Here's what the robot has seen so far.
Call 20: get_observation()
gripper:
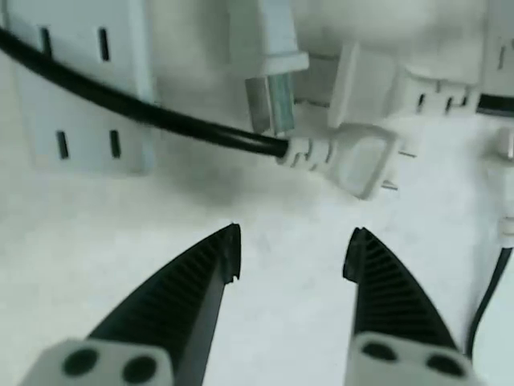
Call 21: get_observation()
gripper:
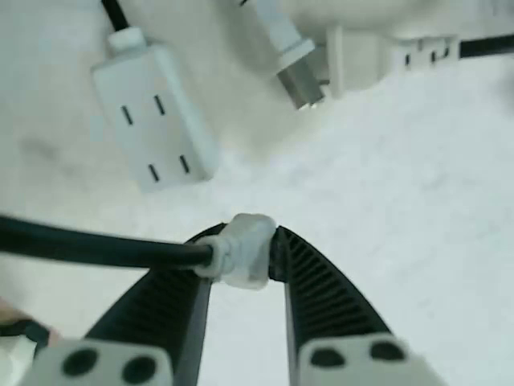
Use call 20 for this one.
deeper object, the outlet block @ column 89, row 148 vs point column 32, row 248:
Point column 32, row 248.
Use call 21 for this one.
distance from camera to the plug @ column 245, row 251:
119mm.
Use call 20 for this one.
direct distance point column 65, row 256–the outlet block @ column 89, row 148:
56mm.
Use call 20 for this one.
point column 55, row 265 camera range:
126mm.
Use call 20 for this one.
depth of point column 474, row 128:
145mm.
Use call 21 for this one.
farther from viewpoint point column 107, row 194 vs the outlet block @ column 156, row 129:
Point column 107, row 194.
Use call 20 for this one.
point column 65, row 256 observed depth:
125mm.
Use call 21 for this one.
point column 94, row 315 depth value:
185mm.
